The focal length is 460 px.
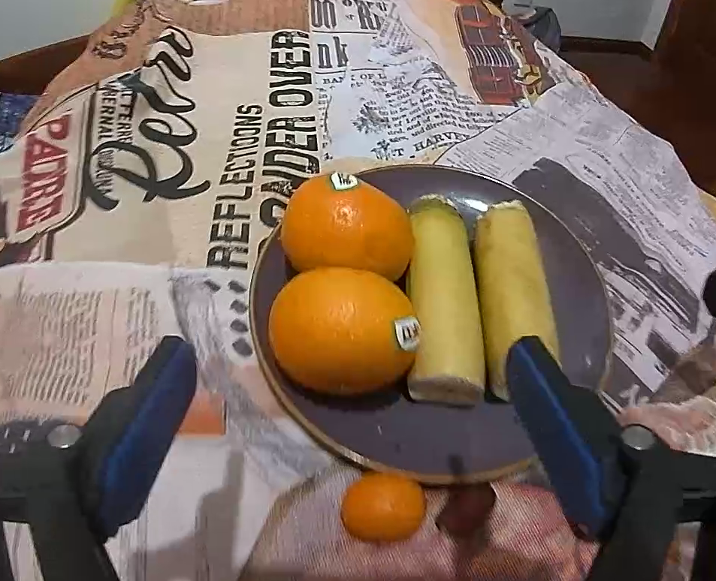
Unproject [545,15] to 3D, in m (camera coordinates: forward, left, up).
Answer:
(1.312, -0.672, 0.939)

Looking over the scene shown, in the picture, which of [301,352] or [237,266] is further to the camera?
[237,266]

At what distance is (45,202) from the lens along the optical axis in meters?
0.271

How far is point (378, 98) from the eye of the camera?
1.313 feet

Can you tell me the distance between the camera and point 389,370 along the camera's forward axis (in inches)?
7.13

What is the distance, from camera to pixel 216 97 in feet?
1.289

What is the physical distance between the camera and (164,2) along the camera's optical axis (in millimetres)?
473

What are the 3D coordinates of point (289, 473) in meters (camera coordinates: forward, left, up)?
(0.191, 0.029, -0.081)

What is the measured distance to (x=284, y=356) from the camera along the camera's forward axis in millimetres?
185

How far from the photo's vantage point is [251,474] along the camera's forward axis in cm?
18.7

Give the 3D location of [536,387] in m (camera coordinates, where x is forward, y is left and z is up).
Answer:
(0.094, -0.038, -0.022)

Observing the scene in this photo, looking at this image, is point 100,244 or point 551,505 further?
point 100,244

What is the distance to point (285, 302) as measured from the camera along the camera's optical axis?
185 mm

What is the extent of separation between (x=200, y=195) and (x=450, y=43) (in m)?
0.346

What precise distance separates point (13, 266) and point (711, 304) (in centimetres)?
35.6

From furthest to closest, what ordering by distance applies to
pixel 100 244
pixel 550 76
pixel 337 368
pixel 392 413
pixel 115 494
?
pixel 550 76
pixel 100 244
pixel 392 413
pixel 337 368
pixel 115 494

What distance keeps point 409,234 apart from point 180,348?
0.141 m

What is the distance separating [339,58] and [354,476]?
0.409 m

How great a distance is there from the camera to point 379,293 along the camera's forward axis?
18.1 centimetres

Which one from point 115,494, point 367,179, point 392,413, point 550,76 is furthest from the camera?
point 550,76

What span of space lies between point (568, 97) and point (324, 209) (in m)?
0.348

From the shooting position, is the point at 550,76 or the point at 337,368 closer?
the point at 337,368
